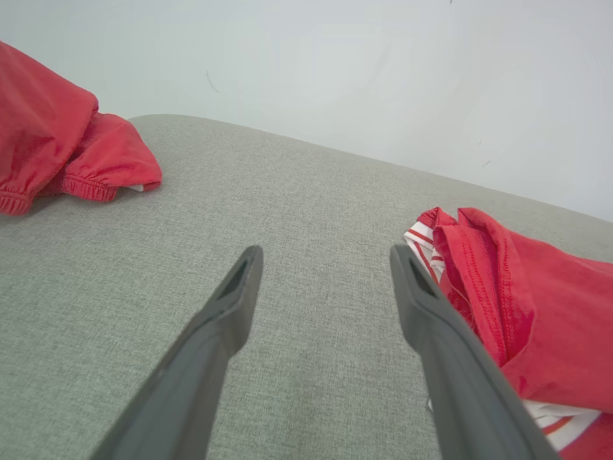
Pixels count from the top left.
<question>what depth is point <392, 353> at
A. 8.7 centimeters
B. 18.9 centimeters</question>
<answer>B</answer>
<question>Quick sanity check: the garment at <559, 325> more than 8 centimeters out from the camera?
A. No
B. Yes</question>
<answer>B</answer>
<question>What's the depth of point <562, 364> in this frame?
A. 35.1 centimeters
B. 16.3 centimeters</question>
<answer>B</answer>
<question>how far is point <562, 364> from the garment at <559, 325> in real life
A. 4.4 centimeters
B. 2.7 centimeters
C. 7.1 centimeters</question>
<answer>B</answer>
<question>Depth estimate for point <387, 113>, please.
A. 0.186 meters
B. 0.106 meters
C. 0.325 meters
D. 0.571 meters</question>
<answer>D</answer>
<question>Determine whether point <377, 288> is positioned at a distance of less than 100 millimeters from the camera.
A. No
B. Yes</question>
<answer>A</answer>
